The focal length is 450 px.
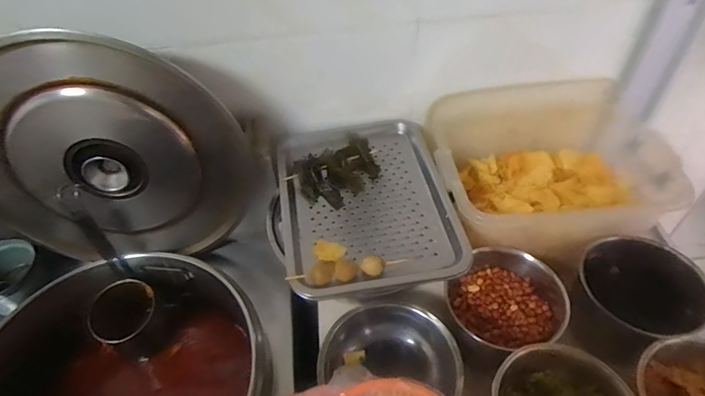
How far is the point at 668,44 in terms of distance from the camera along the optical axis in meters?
0.773

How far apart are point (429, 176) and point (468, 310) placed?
0.231 meters

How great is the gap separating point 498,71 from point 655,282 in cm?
41.7

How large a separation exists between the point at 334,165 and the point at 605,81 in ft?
1.649

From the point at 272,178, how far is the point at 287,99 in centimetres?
17.4

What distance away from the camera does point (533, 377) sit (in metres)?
0.663

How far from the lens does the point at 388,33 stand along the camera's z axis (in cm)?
82.8

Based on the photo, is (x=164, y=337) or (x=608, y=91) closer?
(x=608, y=91)

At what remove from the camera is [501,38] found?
756 mm

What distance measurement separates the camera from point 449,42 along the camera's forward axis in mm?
742

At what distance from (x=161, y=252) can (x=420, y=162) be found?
0.512 meters

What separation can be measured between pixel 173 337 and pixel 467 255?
2.122ft

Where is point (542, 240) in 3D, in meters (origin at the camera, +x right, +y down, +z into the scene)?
(0.306, 0.068, 0.746)

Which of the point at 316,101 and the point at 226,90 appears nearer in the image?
the point at 226,90

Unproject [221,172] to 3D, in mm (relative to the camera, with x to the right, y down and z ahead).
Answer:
(-223, -44, 759)

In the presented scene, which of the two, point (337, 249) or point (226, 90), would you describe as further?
point (226, 90)

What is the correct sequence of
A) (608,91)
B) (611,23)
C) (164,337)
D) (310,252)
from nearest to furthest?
(310,252)
(611,23)
(608,91)
(164,337)

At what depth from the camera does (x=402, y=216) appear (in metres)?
0.713

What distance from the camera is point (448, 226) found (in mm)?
677

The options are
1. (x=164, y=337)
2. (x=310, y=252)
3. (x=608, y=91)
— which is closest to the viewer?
(x=310, y=252)

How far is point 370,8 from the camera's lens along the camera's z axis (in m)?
0.801

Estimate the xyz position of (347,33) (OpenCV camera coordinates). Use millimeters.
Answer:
(-11, -302, 830)

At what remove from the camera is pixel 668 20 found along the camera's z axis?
74.8 centimetres
